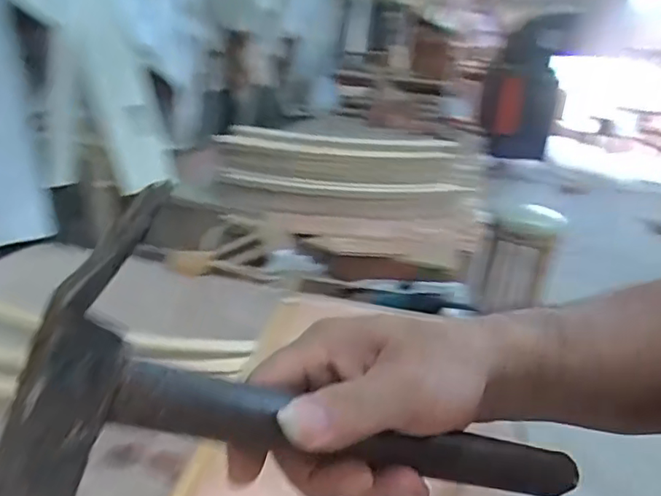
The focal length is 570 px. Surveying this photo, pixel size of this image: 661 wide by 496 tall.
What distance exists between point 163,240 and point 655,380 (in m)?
1.69

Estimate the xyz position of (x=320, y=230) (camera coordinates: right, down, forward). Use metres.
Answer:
(-0.033, -0.055, 1.812)

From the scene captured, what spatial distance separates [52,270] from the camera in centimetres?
151.1

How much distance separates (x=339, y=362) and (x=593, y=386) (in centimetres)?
16.2

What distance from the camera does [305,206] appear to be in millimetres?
1913

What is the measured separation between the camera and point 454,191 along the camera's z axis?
2144mm

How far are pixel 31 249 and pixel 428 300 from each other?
1.04 m

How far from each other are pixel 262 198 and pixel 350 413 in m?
1.71

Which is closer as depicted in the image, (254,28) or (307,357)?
(307,357)

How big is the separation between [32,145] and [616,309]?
1.35 metres

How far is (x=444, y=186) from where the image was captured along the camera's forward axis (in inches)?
82.93

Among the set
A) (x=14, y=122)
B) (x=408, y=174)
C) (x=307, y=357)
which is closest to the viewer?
(x=307, y=357)

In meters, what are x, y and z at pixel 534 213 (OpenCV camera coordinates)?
(0.991, -0.168, 2.772)

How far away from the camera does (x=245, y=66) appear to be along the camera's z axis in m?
2.39

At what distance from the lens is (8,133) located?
1.27 meters

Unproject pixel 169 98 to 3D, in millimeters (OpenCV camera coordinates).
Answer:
(-499, -461, 1748)

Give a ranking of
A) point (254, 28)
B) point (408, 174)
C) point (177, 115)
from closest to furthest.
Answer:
point (177, 115) < point (408, 174) < point (254, 28)

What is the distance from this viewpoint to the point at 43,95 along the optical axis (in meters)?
1.32

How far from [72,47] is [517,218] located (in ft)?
6.76

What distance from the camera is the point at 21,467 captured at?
0.18 meters

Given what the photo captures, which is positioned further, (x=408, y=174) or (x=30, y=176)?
(x=408, y=174)

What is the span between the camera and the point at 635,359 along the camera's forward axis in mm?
325
